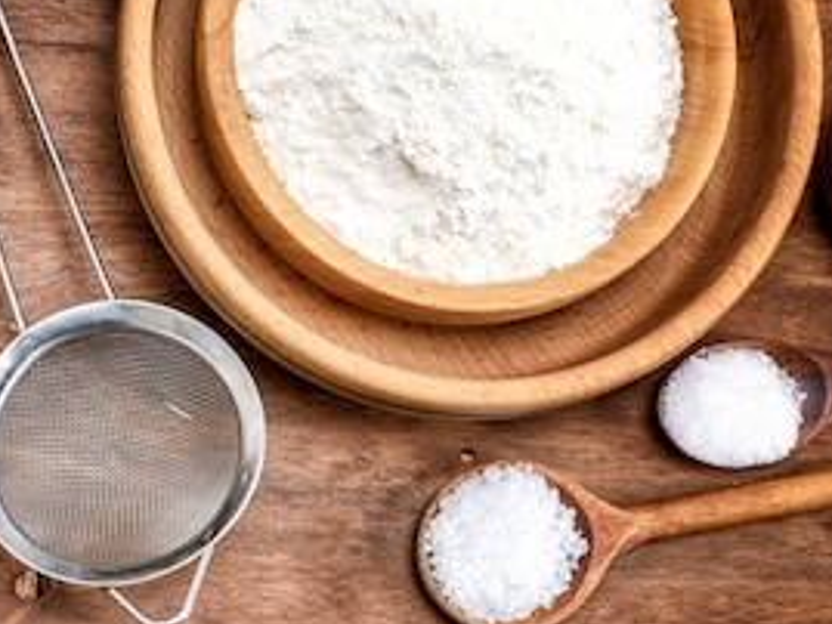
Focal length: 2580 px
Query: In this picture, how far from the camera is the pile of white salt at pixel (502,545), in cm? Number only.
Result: 68.4
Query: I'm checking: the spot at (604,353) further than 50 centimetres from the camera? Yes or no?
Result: Yes.
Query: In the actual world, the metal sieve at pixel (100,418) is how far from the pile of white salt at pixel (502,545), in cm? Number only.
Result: 11.2
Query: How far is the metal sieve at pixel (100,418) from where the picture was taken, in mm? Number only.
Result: 693
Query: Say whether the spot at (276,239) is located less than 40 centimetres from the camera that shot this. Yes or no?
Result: No.
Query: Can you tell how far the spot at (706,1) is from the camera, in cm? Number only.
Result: 66.8
